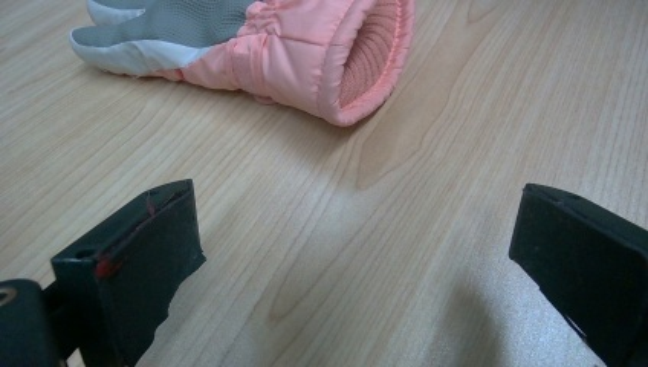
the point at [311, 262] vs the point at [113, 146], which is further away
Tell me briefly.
The point at [113, 146], I'd say.

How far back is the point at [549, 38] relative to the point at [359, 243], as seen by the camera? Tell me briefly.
Just about 5.1 cm.

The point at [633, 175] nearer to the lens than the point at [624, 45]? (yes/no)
yes

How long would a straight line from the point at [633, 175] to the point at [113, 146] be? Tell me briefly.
Around 23.0 cm, point to point.

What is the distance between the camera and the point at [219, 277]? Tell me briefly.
The depth is 12.2 cm.

